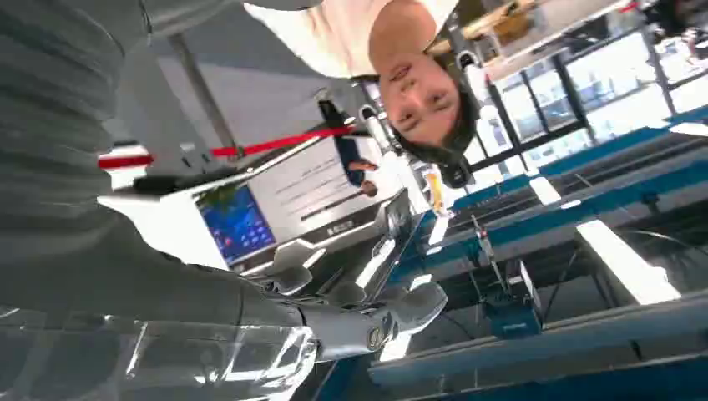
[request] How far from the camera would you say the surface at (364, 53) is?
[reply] 31.5 in
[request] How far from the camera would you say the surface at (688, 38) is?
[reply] 126.4 in
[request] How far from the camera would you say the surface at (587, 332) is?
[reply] 77.8 in
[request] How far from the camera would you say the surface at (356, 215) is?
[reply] 306.6 in
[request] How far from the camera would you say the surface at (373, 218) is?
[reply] 302.8 in
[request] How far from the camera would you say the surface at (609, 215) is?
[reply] 148.3 in
